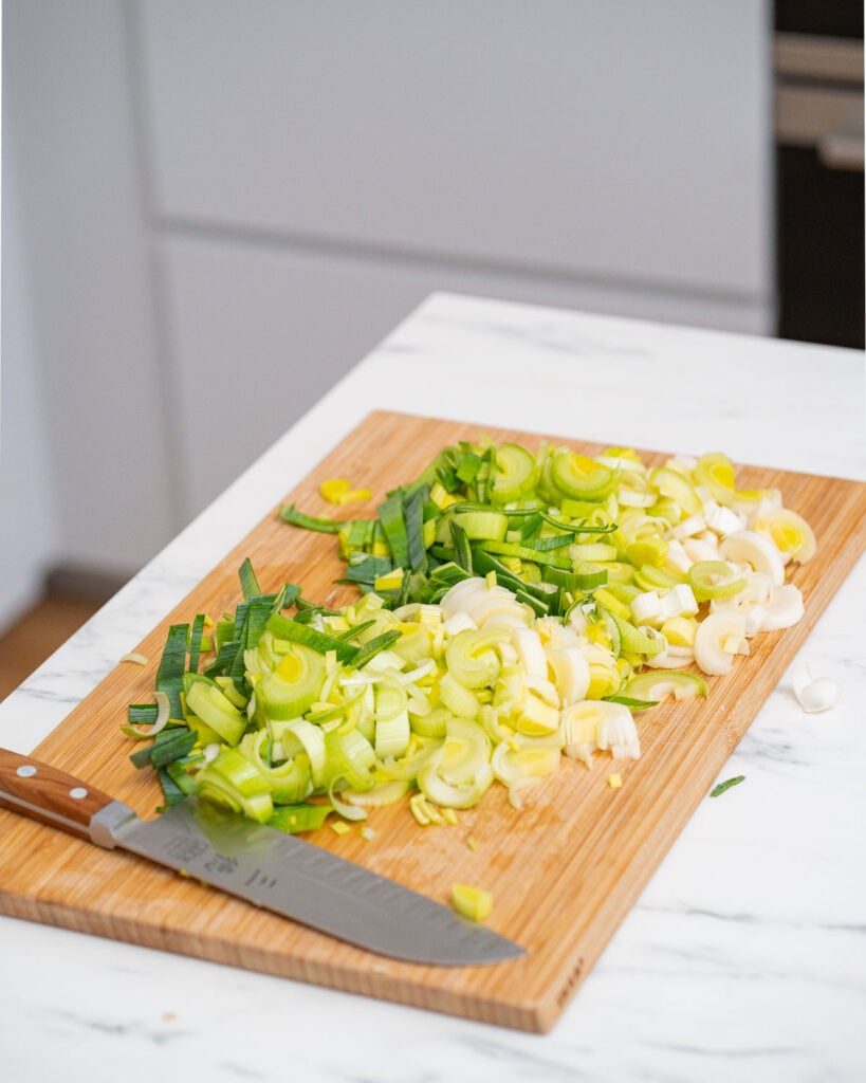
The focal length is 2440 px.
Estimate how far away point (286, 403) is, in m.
2.25
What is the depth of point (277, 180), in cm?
214.4
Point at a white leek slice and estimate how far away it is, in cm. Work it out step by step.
Pixel: (458, 768)
Endpoints: (441, 805), (479, 726)
Size in pixels = sqrt((479 - 441)^2 + (805 - 726)^2) = 88 px
Real size: about 3.9 cm
Depth = focal length * real size / size in pixels = 2440 * 3.9 / 88 = 108.1 cm
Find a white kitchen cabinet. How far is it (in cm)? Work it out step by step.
Pixel: (308, 335)
Endpoints: (169, 366), (740, 310)
Size in pixels = sqrt((740 - 169)^2 + (366 - 310)^2) = 574 px
Real size: about 52.2 cm
Depth = focal length * real size / size in pixels = 2440 * 52.2 / 574 = 221.9 cm
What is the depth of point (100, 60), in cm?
214.0
